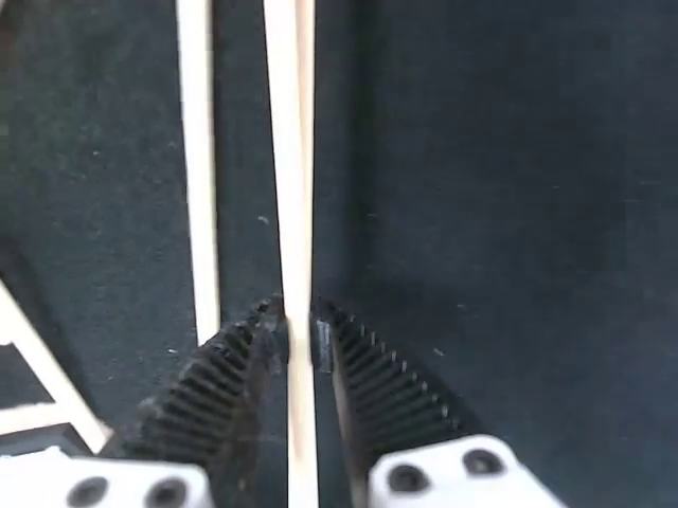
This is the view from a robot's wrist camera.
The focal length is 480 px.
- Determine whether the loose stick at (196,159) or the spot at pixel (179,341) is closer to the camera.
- The loose stick at (196,159).
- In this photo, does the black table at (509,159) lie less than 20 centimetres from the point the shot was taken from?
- Yep.
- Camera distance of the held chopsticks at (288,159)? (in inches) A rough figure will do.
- The held chopsticks at (288,159) sits about 5 inches away.
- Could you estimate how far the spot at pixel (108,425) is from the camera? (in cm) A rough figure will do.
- Approximately 16 centimetres.
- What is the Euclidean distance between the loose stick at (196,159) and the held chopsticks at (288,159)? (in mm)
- About 30 millimetres apart.
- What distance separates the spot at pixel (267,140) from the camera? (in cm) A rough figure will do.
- Roughly 13 centimetres.
